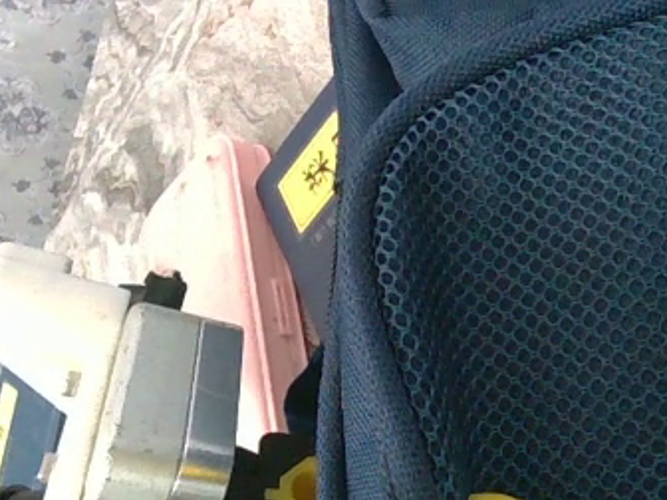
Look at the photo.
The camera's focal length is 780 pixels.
From the camera, the spot at <261, 399> is more distant than the spot at <529, 467> by 226 mm.
Measured from the camera, the farther of the spot at <596, 497> and the spot at <296, 223> is the spot at <296, 223>.
For the spot at <102, 296> versus the spot at <630, 74>, closer to the camera is the spot at <630, 74>.
The camera is separated from the spot at <666, 389> by 97 mm.
Taking depth into account, the spot at <666, 389> and the spot at <261, 399> are 241 mm apart.
